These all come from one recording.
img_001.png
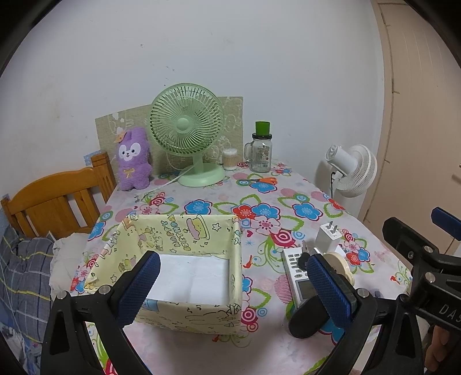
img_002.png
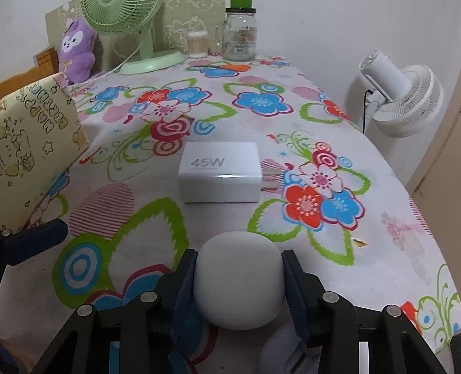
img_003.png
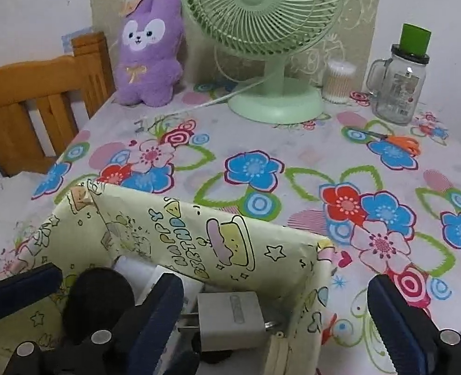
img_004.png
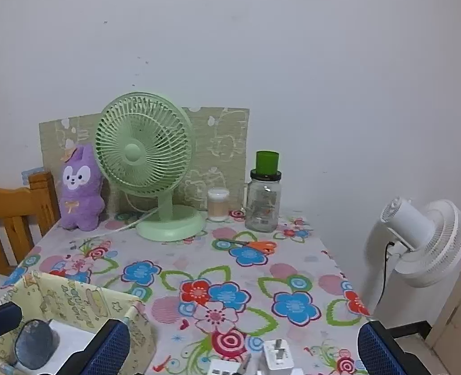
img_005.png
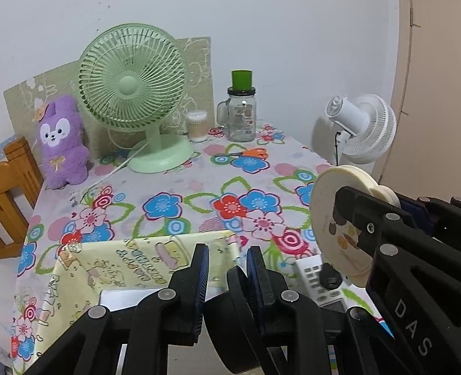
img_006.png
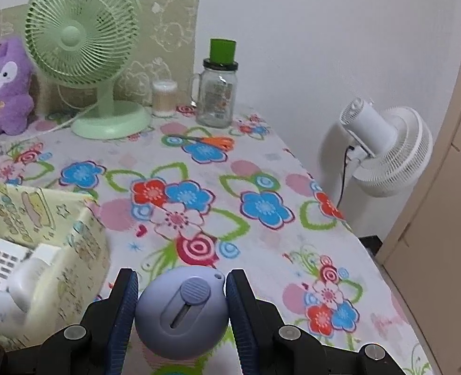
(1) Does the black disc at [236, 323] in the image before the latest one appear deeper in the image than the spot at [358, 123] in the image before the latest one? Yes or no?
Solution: no
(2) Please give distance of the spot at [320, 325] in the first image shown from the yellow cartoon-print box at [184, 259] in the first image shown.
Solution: Just about 24.9 cm.
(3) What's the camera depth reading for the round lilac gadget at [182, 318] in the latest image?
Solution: Maybe 10.2 cm.
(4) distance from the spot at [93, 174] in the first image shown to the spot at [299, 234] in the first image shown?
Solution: Straight line: 73.6 cm.
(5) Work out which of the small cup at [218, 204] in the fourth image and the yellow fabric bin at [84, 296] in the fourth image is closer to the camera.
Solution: That would be the yellow fabric bin.
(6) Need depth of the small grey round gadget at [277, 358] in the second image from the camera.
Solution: Somewhere near 7.6 cm.
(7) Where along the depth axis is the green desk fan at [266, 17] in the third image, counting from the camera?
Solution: The depth is 30.9 cm.
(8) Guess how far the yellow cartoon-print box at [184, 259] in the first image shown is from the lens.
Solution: Maybe 30.1 cm.
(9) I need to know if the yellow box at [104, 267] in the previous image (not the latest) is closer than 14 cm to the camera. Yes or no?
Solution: no
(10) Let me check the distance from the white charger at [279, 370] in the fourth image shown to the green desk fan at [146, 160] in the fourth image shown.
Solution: Approximately 41.1 cm.
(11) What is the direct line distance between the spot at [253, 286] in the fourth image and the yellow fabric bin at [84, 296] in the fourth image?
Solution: Roughly 27.9 cm.
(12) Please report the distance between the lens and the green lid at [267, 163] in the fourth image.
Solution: Somewhere near 60.7 cm.
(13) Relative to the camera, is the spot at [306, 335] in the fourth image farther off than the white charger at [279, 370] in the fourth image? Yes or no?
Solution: yes
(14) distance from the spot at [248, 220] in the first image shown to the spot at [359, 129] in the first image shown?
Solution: Around 98.8 cm.
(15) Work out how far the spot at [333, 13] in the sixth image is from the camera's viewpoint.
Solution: 64.8 cm, roughly.
